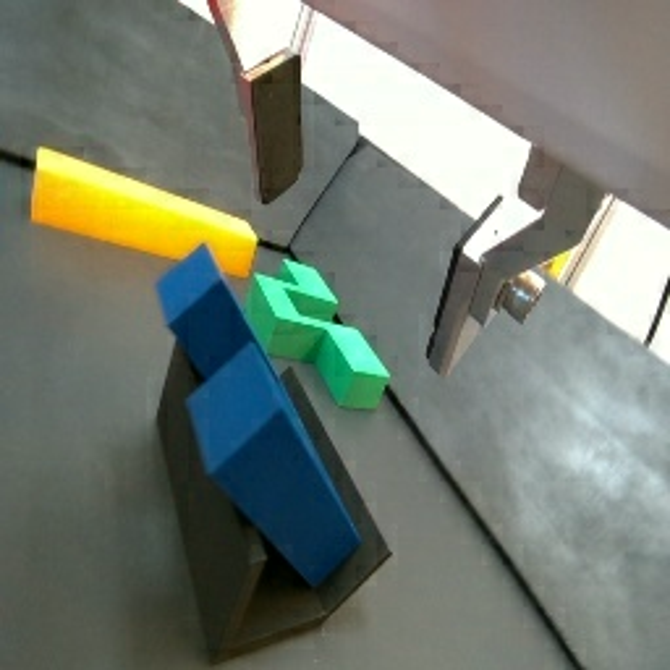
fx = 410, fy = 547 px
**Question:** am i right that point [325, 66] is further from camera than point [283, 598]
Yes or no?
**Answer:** yes

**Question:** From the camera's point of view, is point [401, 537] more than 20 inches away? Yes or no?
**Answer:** no

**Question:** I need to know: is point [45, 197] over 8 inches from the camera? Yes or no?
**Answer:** yes

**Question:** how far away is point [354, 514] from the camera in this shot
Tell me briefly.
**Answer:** 8.6 inches.

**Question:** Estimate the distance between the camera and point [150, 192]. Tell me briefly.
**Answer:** About 15.3 inches.

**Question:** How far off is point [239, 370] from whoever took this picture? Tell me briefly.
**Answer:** 6.1 inches or so.

